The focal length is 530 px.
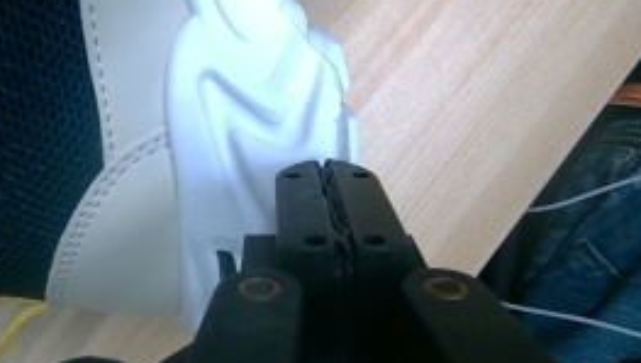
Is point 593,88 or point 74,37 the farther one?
point 593,88

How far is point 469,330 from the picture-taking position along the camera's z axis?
69mm

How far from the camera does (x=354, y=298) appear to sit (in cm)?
8.6

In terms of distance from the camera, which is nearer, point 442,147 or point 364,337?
point 364,337

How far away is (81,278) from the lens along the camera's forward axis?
4.86 inches

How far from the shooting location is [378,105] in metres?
0.201

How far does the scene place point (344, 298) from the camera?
87 mm

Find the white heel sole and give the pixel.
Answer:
(257, 86)

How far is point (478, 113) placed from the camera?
0.216 metres

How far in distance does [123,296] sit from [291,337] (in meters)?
0.076

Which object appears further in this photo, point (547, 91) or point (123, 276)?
point (547, 91)

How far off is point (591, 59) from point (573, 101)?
0.019 metres

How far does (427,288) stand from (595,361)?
232 mm

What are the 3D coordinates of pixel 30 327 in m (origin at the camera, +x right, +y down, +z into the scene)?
(-0.094, 0.047, 0.163)

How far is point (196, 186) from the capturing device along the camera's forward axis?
0.381 feet

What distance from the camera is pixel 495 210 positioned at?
221mm

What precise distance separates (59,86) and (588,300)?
27.0 cm

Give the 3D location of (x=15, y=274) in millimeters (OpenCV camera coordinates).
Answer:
(-75, 22, 123)
